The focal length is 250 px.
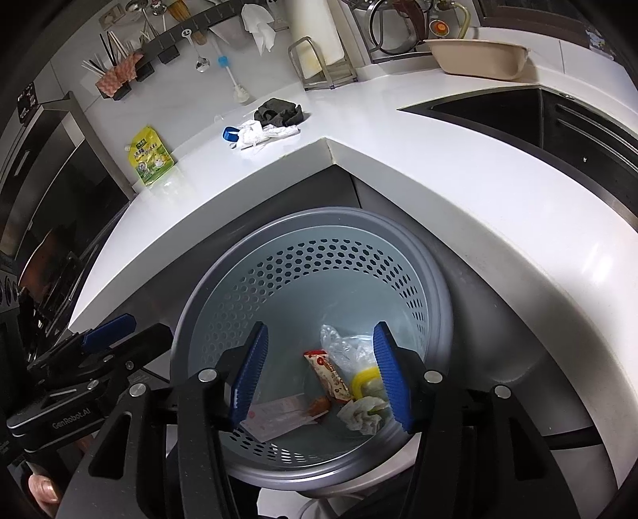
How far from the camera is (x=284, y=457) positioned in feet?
0.55

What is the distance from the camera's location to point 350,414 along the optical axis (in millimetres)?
308

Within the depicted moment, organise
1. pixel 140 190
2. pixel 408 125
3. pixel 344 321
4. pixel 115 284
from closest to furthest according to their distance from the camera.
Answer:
pixel 408 125
pixel 115 284
pixel 344 321
pixel 140 190

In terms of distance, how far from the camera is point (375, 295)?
0.31 m

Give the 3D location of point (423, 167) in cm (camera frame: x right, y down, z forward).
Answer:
(6.6, -6.7, 13.7)

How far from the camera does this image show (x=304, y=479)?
0.351ft

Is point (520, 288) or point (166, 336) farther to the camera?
point (166, 336)

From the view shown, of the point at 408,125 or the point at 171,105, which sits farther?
the point at 171,105

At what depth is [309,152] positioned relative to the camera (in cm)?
24.1

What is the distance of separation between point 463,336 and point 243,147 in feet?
1.20

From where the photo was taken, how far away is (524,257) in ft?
0.25

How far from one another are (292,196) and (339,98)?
0.830 ft

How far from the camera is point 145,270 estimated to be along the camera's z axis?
0.815ft

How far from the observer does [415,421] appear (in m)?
0.06

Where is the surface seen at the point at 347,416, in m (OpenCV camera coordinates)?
(0.039, 0.207, 0.308)

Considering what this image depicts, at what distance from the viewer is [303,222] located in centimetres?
27.0

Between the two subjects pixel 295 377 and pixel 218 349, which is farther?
pixel 295 377

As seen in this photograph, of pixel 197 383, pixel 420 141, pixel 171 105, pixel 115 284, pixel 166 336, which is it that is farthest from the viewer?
pixel 171 105

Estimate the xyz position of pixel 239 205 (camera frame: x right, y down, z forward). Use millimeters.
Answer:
(-89, -74, 251)

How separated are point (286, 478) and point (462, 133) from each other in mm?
280

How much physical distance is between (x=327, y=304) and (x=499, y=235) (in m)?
0.29

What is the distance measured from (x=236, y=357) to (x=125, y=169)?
0.87m

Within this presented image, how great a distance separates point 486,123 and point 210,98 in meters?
0.75
